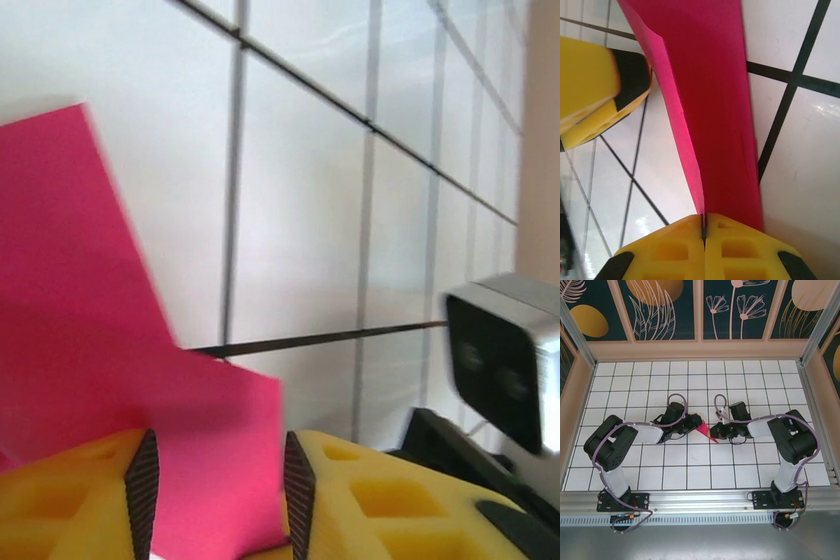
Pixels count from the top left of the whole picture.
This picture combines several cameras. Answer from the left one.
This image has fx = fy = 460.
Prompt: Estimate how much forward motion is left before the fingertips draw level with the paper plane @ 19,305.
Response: The approach depth from the fingertips to the paper plane @ 19,305 is about 15 mm.

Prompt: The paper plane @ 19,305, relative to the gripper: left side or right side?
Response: To grasp the paper plane @ 19,305, the jaws have to slide left.

